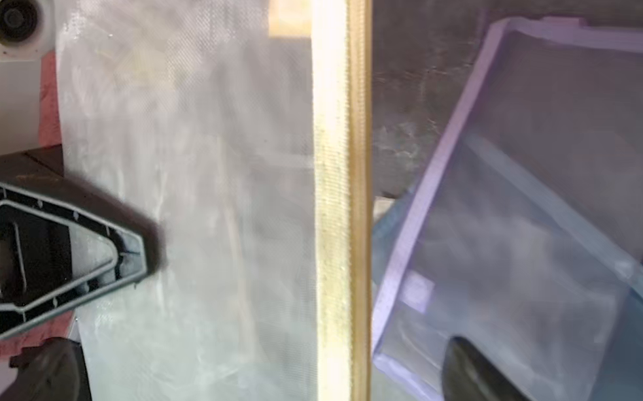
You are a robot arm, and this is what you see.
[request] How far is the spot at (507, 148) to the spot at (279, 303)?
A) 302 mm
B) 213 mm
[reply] B
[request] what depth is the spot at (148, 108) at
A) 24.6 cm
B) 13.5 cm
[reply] B
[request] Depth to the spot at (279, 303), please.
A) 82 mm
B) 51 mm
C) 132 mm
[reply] C
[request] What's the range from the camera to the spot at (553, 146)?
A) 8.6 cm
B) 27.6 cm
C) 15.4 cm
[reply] B
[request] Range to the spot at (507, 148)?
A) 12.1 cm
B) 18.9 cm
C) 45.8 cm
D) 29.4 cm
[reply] D
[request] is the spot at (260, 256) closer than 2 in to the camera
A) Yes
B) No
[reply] B
